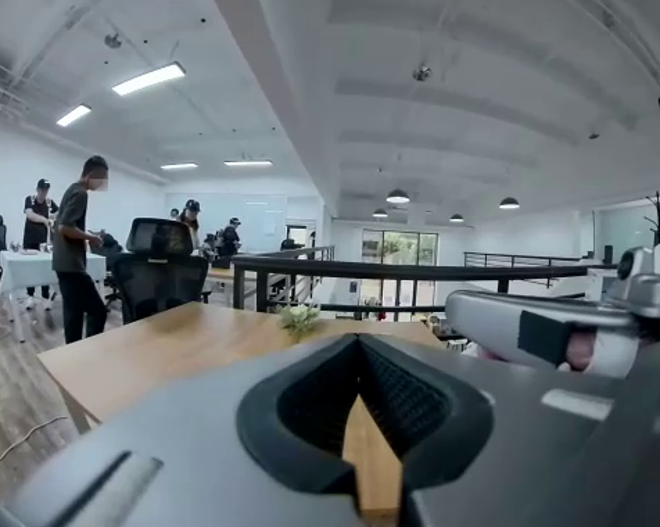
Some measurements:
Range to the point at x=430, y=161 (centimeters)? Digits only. 497.7
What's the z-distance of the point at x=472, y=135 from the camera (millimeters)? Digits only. 3483
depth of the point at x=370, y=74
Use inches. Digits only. 96.9
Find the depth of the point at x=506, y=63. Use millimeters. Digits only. 1510
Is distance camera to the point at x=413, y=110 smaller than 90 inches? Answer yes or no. No.
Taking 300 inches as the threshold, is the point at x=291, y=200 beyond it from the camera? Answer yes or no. No.
